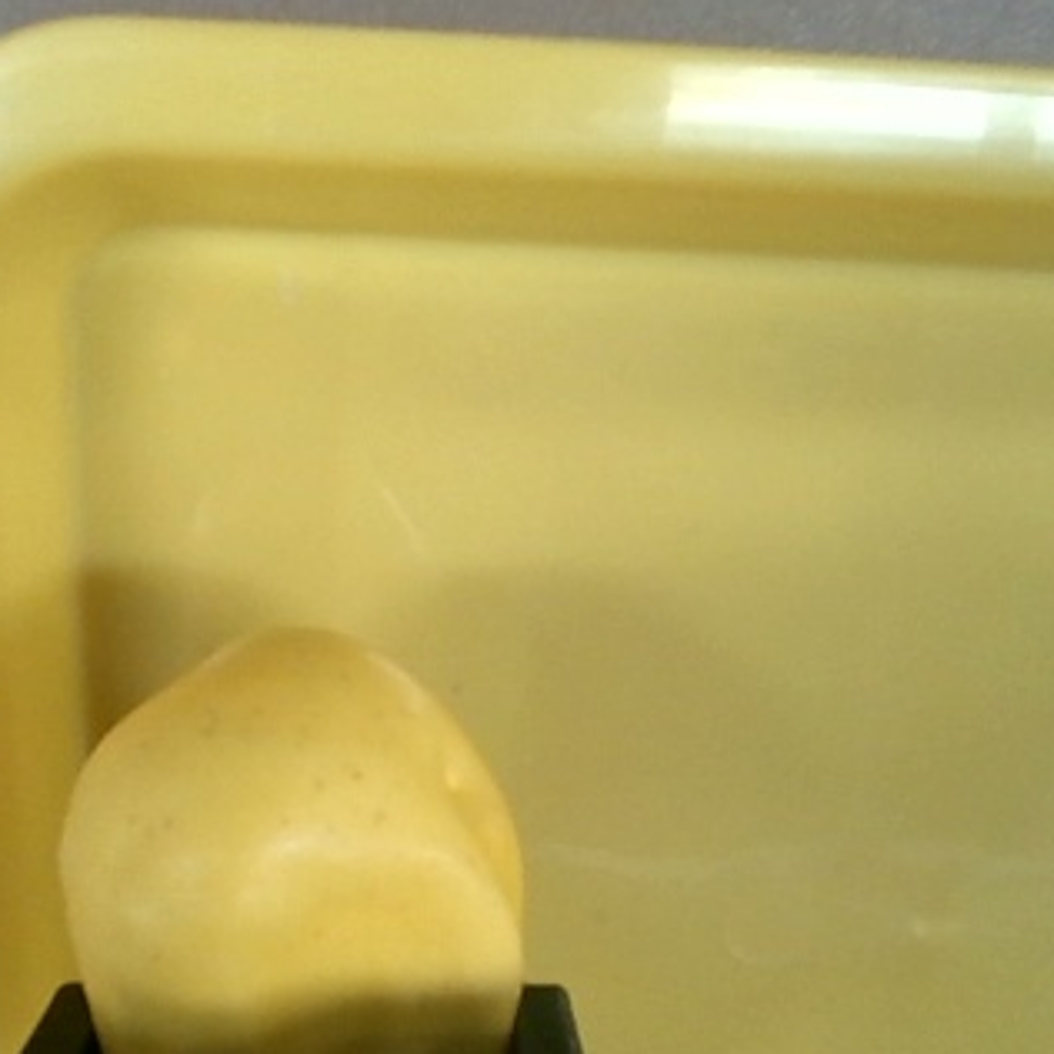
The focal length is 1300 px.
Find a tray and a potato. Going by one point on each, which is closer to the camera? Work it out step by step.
Tray: at (885, 475), depth: about 19.6 cm
Potato: at (291, 872), depth: about 13.3 cm
Compare the depths: 13.3 < 19.6
Closer to the camera: potato
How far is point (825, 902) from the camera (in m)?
0.224
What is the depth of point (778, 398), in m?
0.192
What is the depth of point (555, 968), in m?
0.226
